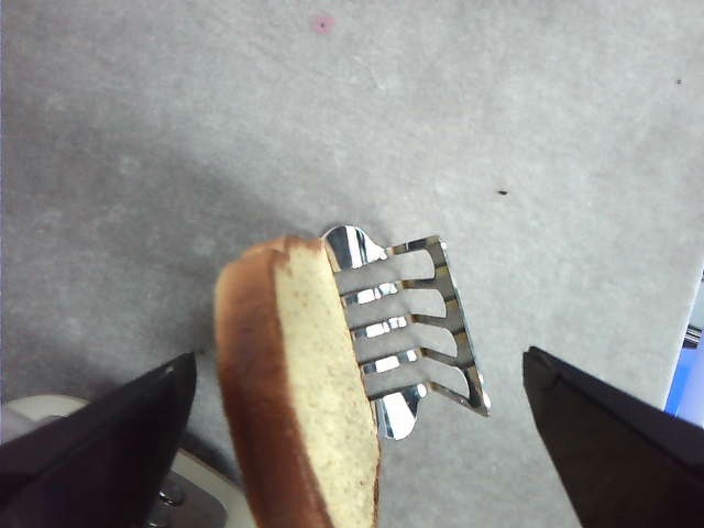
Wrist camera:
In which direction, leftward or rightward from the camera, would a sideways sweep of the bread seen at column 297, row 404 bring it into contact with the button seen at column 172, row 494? Leftward
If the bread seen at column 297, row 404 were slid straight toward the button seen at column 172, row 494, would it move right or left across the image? Left
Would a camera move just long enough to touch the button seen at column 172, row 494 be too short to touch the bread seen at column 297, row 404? No
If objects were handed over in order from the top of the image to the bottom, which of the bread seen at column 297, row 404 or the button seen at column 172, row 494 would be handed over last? The button
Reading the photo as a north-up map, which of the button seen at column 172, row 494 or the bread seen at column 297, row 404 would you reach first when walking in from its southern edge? The button
